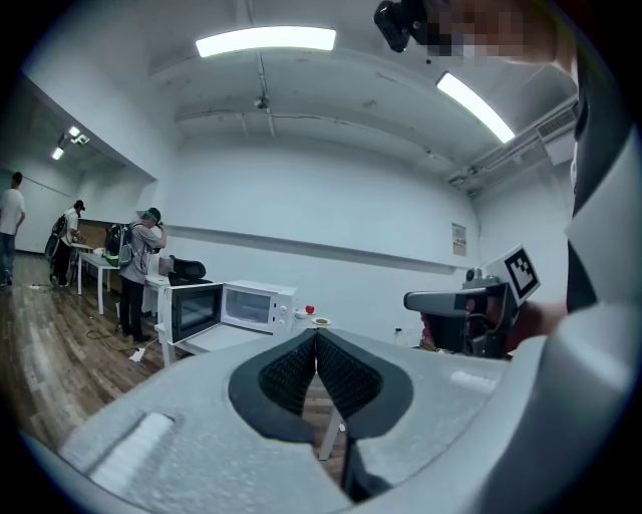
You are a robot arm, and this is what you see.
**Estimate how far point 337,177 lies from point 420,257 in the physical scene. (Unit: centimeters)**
Somewhere around 168.1 centimeters.

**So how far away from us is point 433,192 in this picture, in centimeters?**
Depth: 213.2 centimeters.

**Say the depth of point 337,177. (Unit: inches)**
I'd estimate 77.9 inches.

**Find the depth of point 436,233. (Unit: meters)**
That's 2.053 meters.

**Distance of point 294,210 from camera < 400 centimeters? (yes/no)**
yes

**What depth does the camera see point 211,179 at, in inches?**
Roughly 72.2 inches from the viewpoint.

